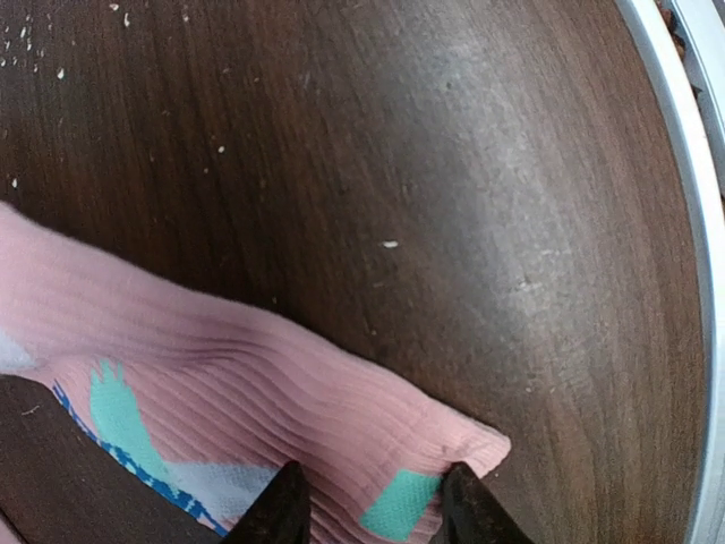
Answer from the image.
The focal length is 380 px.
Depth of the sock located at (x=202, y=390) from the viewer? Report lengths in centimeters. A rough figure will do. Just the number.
9

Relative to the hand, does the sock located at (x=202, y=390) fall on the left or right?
left

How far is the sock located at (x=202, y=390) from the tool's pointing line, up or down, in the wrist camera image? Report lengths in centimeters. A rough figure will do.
2 up

